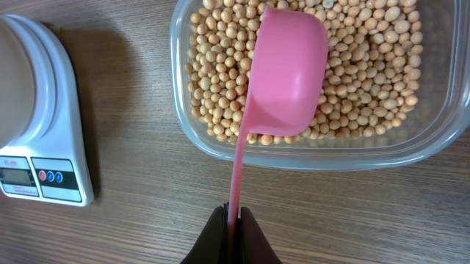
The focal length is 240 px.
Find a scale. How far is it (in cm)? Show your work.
Position in the image: (45, 174)
Edge pixels: (46, 28), (46, 201)
Apparent span = 201 − 28 = 173 px
Real span ≈ 20.6 cm
Distance from the camera = focal length × real span ÷ apparent span = 240 × 20.6 ÷ 173 = 28.6 cm
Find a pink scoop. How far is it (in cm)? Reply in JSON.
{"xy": [291, 50], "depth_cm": 11.6}
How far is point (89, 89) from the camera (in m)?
0.268
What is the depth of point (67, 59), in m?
0.256
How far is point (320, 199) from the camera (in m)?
0.207
